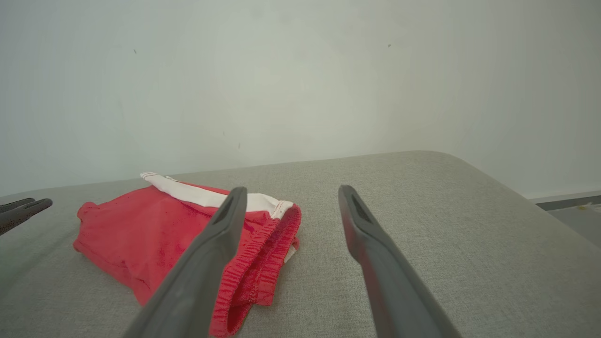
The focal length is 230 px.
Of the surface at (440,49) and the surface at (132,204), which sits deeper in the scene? It's the surface at (440,49).
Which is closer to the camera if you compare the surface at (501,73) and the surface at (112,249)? the surface at (112,249)
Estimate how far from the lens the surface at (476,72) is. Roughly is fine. 55 centimeters or so.
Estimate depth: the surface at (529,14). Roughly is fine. It's roughly 49 centimeters from the lens.
